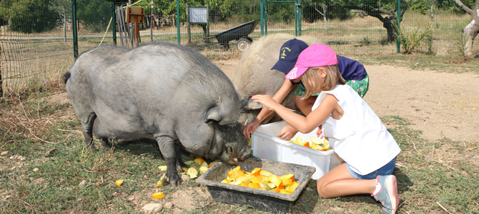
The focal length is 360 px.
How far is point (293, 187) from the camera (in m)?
2.945
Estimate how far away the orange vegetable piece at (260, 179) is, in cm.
301.2
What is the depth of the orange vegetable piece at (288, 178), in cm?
303.1
